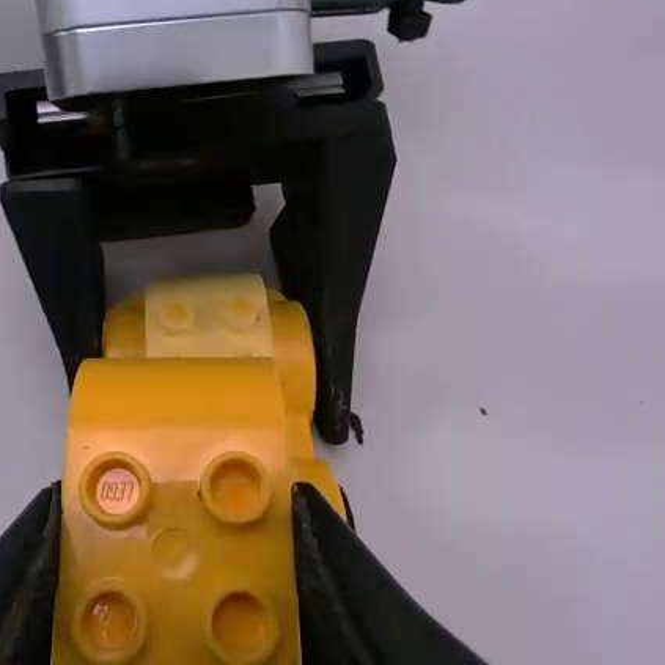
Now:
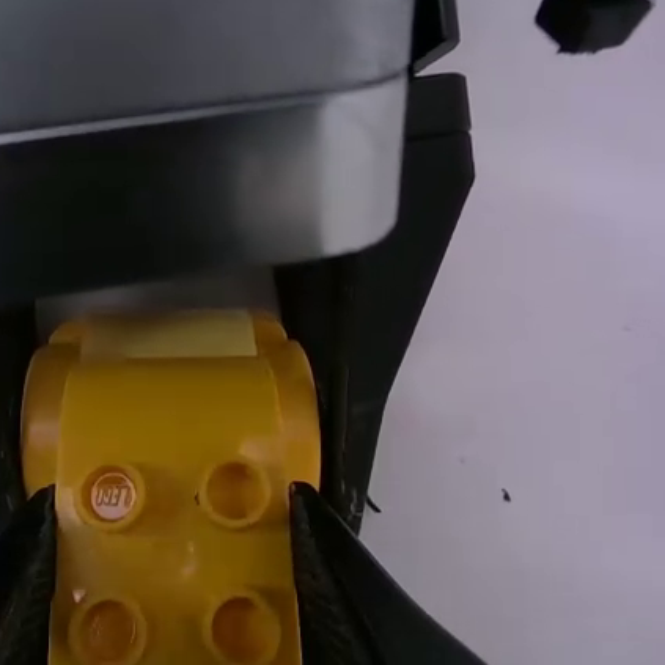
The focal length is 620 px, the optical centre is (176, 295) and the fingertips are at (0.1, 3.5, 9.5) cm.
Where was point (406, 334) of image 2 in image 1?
[366, 264]
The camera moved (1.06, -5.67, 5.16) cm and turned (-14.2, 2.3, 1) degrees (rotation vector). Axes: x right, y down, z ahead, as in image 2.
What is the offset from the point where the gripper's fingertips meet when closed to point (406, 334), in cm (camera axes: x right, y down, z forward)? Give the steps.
In image 1: (366, 264)
Lens distortion: small
Without the rotation = (366, 264) rotated by (14.2, -2.3, -1) degrees = (345, 103)
Parallax in y = 103 - 334 = -231 px
Pixels from centre = 103 - 295 = -192 px
Depth = (focal length * move down - pixels from centre * move ahead) / parallax = (620 * (-5.67) - (-192) * 5.16) / (-231) = (-3515.4 - (-990.72)) / (-231) = -2524.68 / (-231) = 10.9 cm
Right of the camera = (x - centre x) * depth / focal length = (406 - 176) * 10.9 / 620 = 4.0 cm
Down from the camera = (y - centre y) * depth / focal length = (334 - 295) * 10.9 / 620 = 0.7 cm
Offset = (right, down, depth) - fingertips = (4.0, 0.7, 10.9) - (0.1, 3.5, 9.5) = (3.9, -2.8, 1.4) cm
If I closed now, would that point be between the fingertips? no
